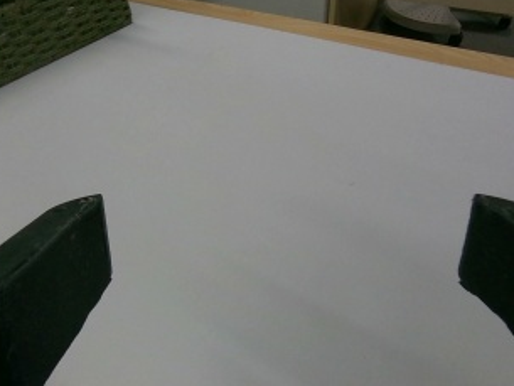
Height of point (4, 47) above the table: 3.8 centimetres
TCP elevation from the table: 11.5 centimetres
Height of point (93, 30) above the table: 1.6 centimetres
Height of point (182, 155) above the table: 0.0 centimetres
